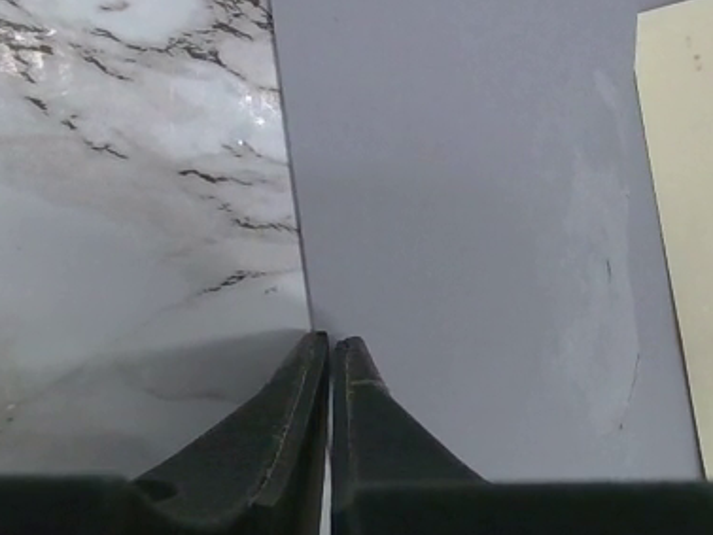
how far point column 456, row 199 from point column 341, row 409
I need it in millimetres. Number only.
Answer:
70
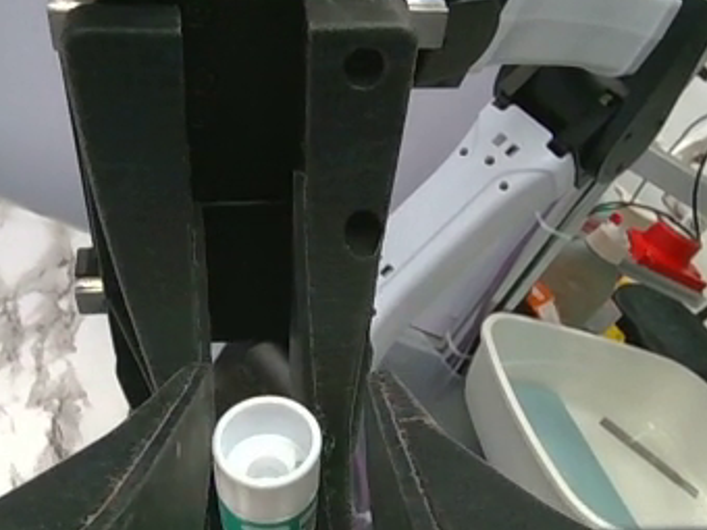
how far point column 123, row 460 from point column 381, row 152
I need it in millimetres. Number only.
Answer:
86
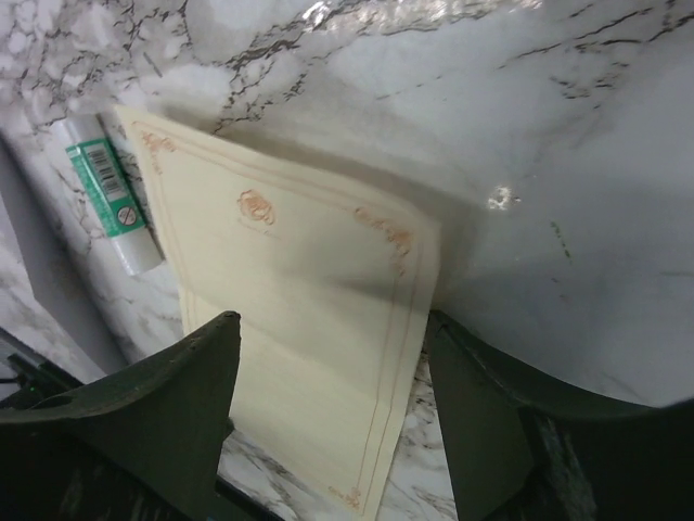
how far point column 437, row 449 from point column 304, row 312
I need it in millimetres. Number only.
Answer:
82
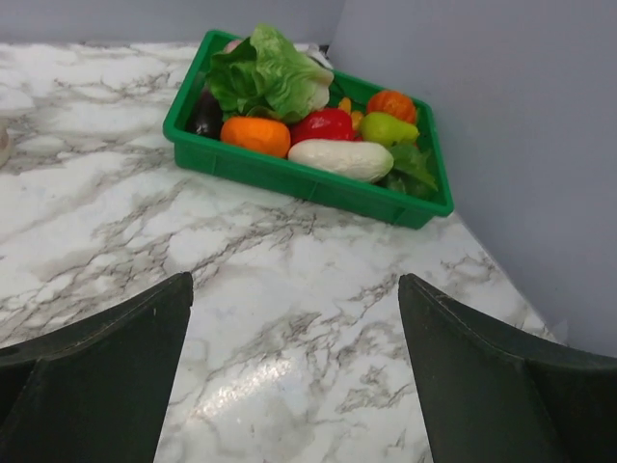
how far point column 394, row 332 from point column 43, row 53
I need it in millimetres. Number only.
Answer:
582
